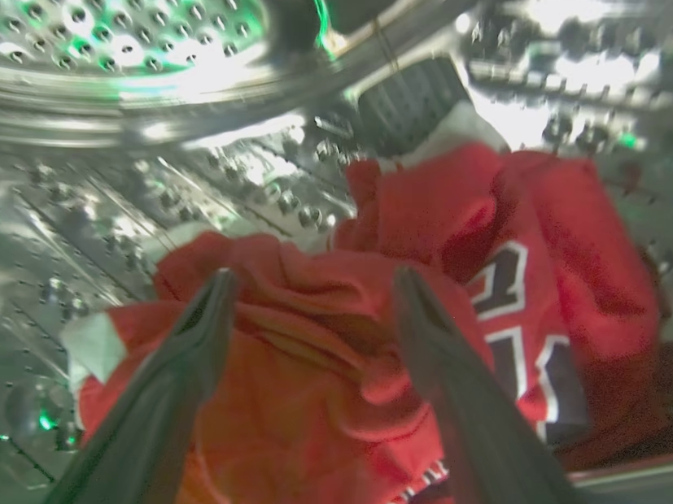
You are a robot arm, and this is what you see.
<question>How far from the clothes near <325, 365> is the surface at <550, 361>? Use a full sentence.</question>
<answer>Measured point to point, the surface at <550, 361> and the clothes near <325, 365> are 7.1 cm apart.</answer>
<question>Which one is deeper in the image, the clothes near <325, 365> or the surface at <634, 275>? Use a full sentence.</question>
<answer>Looking at the surface at <634, 275> and the clothes near <325, 365>, the one further back is the surface at <634, 275>.</answer>
<question>What is the distance between the camera and the surface at <574, 282>? Use a full sentence.</question>
<answer>From where the picture was taken, the surface at <574, 282> is about 13.9 cm away.</answer>
